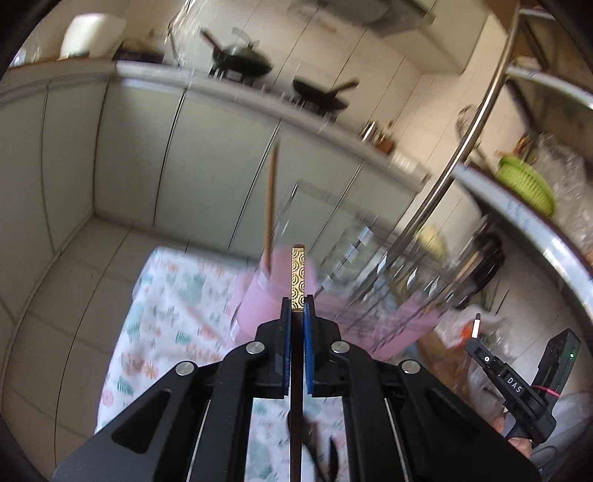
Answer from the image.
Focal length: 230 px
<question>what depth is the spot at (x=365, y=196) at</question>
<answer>It's roughly 40.2 in from the lens.</answer>
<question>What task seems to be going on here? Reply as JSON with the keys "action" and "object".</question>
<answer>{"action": "holding or moving with a gripper", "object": "slender dark stick with a gold patterned end"}</answer>
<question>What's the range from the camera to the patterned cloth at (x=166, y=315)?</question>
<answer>10.7 in from the camera.</answer>
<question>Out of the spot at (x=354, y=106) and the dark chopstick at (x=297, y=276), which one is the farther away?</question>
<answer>The farther one is the spot at (x=354, y=106).</answer>
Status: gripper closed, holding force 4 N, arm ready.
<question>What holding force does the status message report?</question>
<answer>The reported holding force is 4 N.</answer>
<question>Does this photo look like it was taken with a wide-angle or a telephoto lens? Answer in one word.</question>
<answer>Wide-angle</answer>
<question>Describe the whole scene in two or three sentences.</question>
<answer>A wide-angle view looks down into a kitchen with pale cabinets, a tiled floor and dark pans on the stove. In the middle, a pink container and a wire rack holding glassware and utensils sit on a surface covered with a leaf-patterned cloth. Black gripper fingers in the foreground hold a slender dark stick with a gold patterned end.</answer>
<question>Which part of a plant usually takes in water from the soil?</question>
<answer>The roots usually take in water from the soil.</answer>
